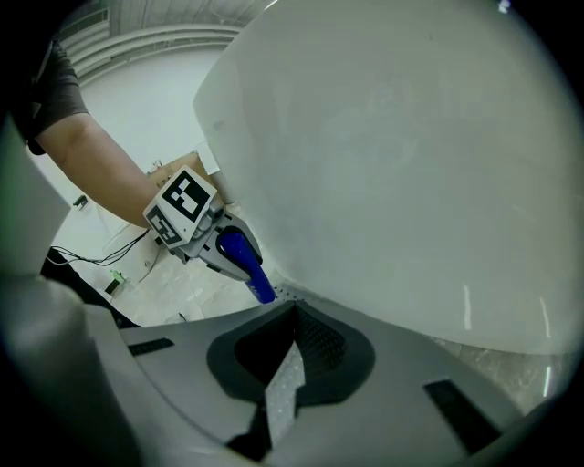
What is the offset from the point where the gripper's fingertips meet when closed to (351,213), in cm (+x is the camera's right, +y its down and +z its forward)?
(8.7, -8.1, 7.7)

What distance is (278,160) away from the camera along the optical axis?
0.20m

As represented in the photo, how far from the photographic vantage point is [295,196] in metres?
0.23

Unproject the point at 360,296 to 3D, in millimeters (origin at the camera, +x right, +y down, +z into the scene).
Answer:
(154, 148, 288)

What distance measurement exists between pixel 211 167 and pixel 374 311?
200.5cm

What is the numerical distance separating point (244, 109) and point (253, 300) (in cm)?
52.7

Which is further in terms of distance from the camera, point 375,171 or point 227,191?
point 227,191

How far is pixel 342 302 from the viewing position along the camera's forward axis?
351mm

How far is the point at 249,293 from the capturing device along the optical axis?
48.4cm

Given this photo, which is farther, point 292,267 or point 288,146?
point 292,267

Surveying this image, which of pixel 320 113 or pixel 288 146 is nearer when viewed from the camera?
pixel 320 113

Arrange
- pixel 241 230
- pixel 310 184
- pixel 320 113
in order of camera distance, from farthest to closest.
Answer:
pixel 241 230, pixel 310 184, pixel 320 113

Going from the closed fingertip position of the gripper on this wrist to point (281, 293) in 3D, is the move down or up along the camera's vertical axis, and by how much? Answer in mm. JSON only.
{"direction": "down", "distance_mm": 151}

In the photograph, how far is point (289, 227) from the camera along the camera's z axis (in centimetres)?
28.8

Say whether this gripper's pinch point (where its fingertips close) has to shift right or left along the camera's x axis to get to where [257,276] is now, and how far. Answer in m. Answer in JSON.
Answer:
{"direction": "left", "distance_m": 0.063}

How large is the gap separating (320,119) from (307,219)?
153 mm

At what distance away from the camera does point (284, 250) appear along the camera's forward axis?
36.3 cm

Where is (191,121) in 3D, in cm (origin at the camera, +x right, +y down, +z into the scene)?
(-137.1, -148.3, 126.8)

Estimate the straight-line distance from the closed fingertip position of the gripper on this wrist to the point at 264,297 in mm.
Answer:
206

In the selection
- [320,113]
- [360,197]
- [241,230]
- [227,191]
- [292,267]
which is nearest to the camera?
[320,113]

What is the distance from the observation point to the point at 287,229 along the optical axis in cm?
29.6

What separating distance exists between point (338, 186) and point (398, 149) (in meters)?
0.08

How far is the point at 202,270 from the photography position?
2.232 feet

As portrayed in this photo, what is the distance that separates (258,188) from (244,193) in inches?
2.51

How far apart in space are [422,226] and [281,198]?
21.9 cm

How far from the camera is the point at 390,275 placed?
0.20 m

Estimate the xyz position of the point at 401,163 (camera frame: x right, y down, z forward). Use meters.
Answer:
(0.107, -0.070, 0.110)
